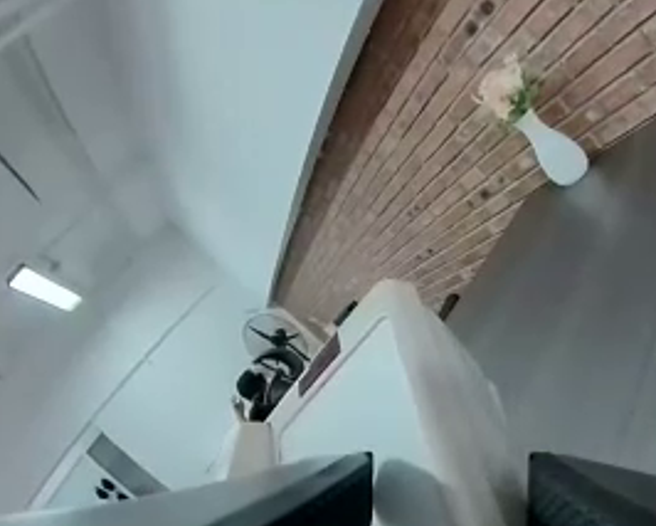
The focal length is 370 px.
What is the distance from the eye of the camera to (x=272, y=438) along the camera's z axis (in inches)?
7.20

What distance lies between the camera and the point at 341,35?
0.998m

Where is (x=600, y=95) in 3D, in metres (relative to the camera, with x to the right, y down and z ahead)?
(0.621, -0.425, 0.692)

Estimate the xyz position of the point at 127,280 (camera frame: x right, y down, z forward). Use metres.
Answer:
(-2.501, 0.191, 4.693)

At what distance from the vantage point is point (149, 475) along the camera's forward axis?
4485 mm

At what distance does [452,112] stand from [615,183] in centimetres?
61.0

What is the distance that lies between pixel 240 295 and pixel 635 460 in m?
4.624

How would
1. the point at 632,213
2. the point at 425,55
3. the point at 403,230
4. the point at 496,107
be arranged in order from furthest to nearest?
1. the point at 403,230
2. the point at 425,55
3. the point at 496,107
4. the point at 632,213

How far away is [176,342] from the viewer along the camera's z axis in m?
4.583

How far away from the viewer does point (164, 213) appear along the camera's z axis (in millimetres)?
4733

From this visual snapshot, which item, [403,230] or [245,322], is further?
[245,322]

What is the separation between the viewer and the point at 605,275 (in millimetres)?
414

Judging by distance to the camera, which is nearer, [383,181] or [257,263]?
[383,181]

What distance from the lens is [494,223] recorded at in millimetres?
1265

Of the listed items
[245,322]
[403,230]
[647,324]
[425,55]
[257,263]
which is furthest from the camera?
[245,322]

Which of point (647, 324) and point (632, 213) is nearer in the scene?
point (647, 324)

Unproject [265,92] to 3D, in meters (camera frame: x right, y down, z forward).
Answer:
(-0.272, -0.669, 1.481)

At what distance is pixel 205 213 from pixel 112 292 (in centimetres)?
212.9

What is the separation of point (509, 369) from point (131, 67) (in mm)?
2803

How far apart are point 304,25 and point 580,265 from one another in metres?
1.042

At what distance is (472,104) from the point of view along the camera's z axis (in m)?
1.000

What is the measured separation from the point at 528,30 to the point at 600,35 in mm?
176

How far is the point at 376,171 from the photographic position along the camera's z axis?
1571 millimetres
